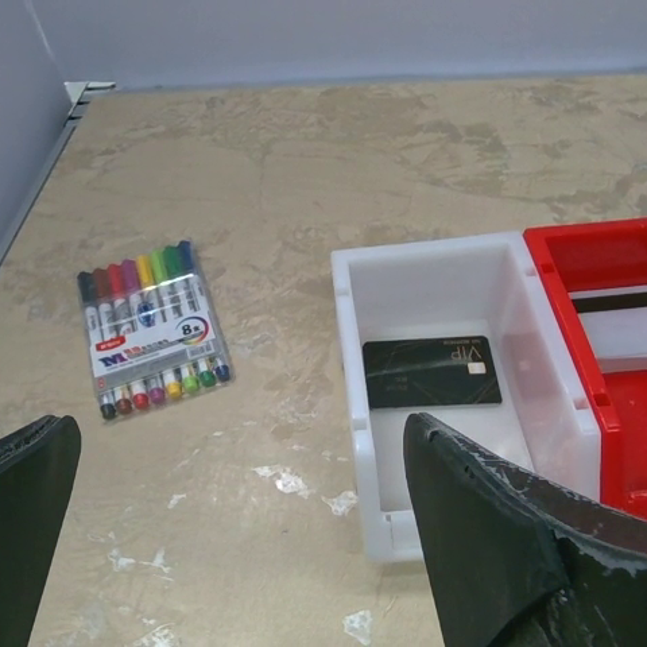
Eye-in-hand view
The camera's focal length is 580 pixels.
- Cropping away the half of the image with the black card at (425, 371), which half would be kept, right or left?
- Left
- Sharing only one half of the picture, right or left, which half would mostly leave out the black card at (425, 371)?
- Left
